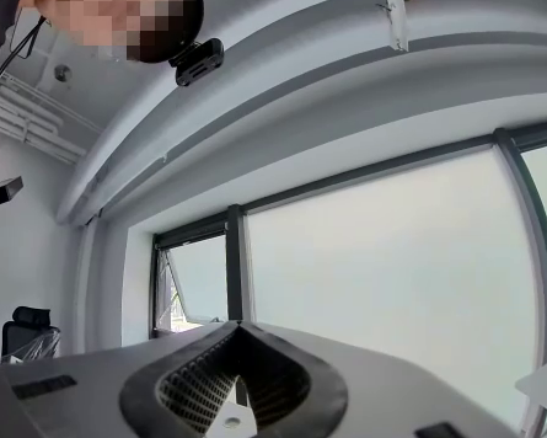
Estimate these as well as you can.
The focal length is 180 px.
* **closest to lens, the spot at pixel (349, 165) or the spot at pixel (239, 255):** the spot at pixel (349, 165)
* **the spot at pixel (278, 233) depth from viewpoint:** 106.9 cm
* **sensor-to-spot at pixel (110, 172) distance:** 91.9 cm
